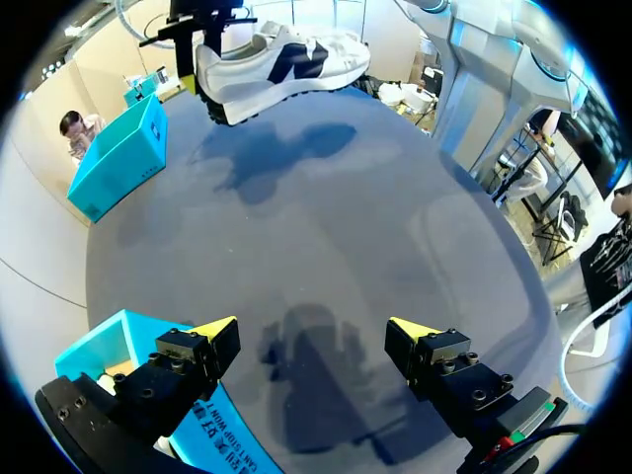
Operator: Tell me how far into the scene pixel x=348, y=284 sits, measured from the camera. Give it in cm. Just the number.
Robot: 28.4
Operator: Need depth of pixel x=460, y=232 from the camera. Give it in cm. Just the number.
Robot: 31.9
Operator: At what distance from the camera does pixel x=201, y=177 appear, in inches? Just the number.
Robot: 15.1
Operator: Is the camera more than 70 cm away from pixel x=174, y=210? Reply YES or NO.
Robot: NO
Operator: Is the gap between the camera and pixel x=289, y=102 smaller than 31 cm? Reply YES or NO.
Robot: NO
